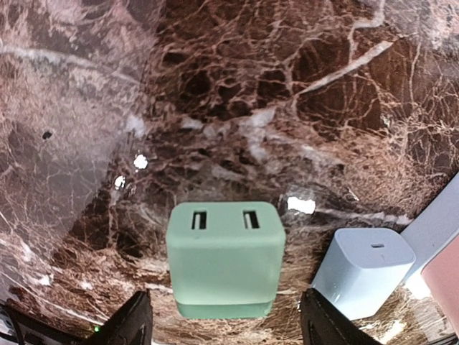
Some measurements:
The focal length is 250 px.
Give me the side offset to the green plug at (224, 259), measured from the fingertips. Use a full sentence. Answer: For the fingers to line up with the green plug at (224, 259), the hand should shift 0.2 cm to the left.
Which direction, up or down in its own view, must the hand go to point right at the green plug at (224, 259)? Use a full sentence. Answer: The gripper, to aim squarely at the green plug at (224, 259), must move in the image up.
